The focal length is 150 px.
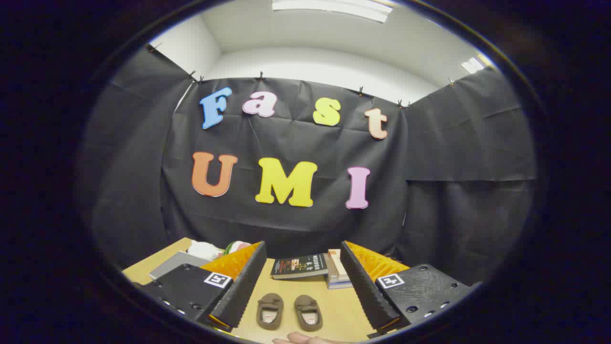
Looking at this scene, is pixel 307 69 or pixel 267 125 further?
pixel 307 69

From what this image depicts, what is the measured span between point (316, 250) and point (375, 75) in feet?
6.098

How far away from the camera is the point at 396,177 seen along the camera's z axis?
993 mm

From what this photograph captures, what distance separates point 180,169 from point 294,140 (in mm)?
878

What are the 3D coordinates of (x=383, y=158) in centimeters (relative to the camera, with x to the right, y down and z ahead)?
(52.0, -13.4, 100.7)

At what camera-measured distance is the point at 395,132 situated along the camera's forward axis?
1046 millimetres

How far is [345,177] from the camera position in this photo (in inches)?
38.86

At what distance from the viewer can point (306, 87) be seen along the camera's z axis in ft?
3.351

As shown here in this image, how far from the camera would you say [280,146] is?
95.2 centimetres

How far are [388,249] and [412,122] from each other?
116.9cm

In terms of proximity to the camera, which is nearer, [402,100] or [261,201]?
[261,201]

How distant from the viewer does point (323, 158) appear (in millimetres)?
985

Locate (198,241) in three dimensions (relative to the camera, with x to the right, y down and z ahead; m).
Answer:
(-0.801, 0.547, 0.784)

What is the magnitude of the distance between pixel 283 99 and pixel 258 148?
1.543 ft

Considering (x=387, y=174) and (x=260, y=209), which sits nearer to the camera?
(x=260, y=209)

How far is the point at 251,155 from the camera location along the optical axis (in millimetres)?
922

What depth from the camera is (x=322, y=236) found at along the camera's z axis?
918mm
